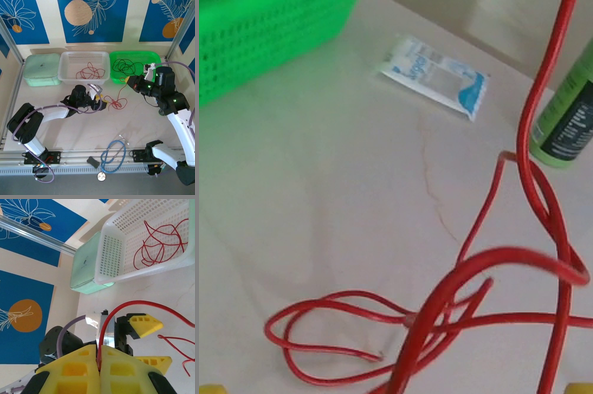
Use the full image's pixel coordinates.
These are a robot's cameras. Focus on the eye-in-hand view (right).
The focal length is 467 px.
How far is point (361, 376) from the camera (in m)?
0.236
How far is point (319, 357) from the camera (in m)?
0.237
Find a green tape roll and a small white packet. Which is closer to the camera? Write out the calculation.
Green tape roll: at (588, 100), depth ≈ 37.3 cm
Small white packet: at (435, 76), depth ≈ 44.6 cm
Comparison: 37.3 < 44.6
Closer: green tape roll
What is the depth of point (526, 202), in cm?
37.6
